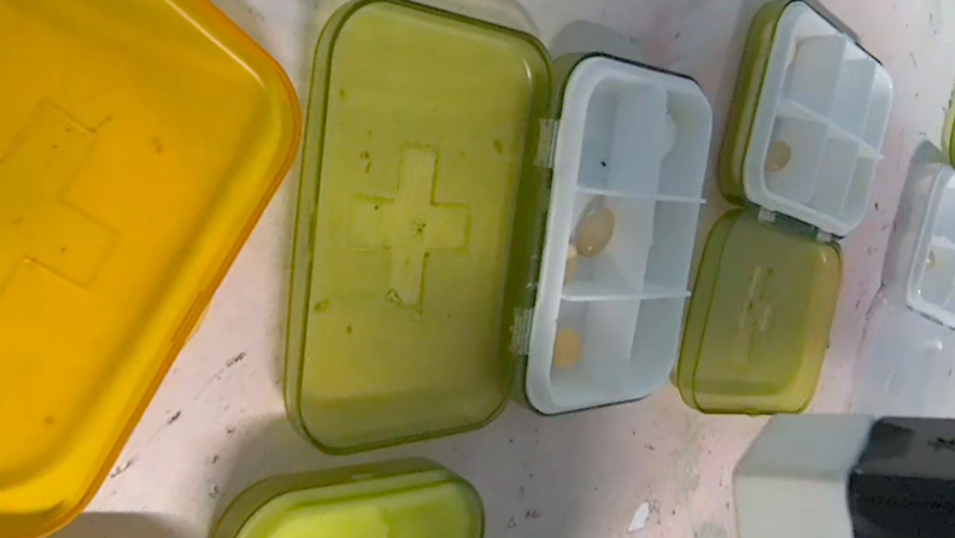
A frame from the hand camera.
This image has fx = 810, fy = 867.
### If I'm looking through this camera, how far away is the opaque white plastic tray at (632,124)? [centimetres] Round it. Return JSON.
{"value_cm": 23}

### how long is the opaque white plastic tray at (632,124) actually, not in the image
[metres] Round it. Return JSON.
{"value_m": 0.09}

